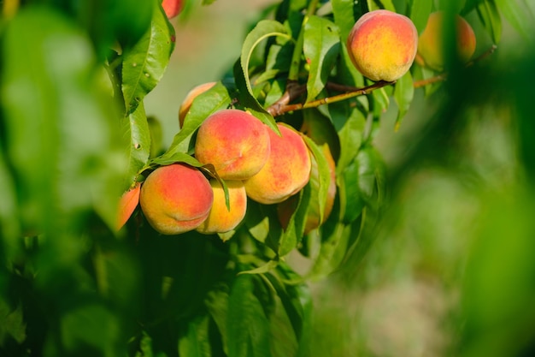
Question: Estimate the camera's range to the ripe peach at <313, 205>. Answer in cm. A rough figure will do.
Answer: 91

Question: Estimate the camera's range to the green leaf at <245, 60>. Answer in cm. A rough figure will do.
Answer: 86

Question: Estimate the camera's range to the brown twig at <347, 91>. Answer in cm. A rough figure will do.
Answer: 93

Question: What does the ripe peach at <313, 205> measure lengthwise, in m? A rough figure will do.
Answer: 0.08

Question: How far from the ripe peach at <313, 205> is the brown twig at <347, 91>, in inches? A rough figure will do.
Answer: 4

